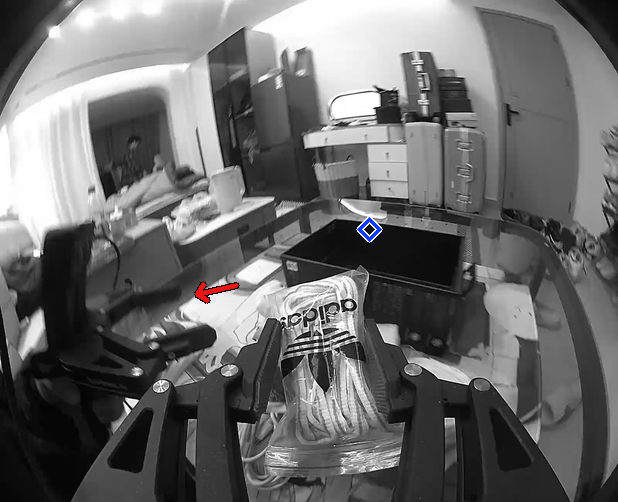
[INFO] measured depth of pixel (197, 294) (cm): 33
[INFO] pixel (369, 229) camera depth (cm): 29
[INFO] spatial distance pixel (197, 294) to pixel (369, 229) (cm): 27
